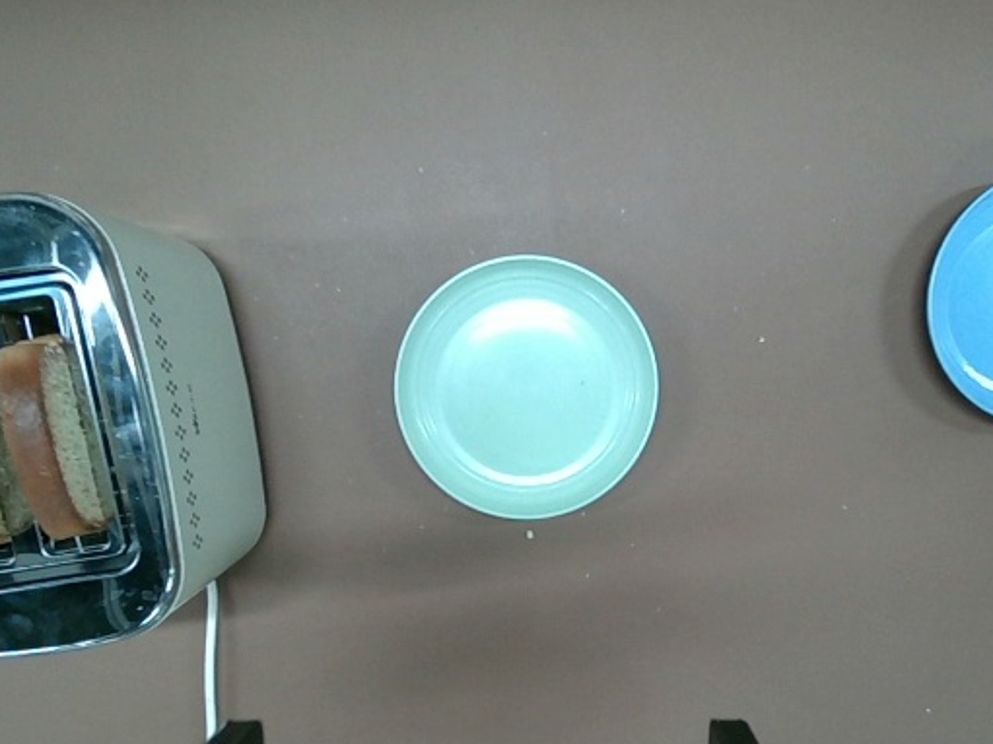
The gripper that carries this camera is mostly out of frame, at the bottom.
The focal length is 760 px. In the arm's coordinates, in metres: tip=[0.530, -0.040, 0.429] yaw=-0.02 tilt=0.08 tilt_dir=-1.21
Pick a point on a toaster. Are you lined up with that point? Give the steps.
Toaster: at (6, 267)
Spot straight below the gripper: (507, 442)
Error right in the image ~ -0.255 m
Error up in the image ~ 0.126 m
Image right, in the arm's axes = (cos(yaw), sin(yaw)) = (cos(-0.02), sin(-0.02)) = (1.000, -0.020)
Image up, in the arm's axes = (-sin(yaw), cos(yaw)) = (0.020, 1.000)
Move = error right * image right + error up * image up = -0.255 * (1.000, -0.020) + 0.126 * (0.020, 1.000) = (-0.252, 0.131) m
Goal = tip + move = (0.530, -0.040) + (-0.252, 0.131) = (0.278, 0.091) m
Distance to move = sqrt((-0.252)**2 + 0.131**2) = 0.284 m
Lined up (within 0.02 m)? 0.284 >= 0.02, so no
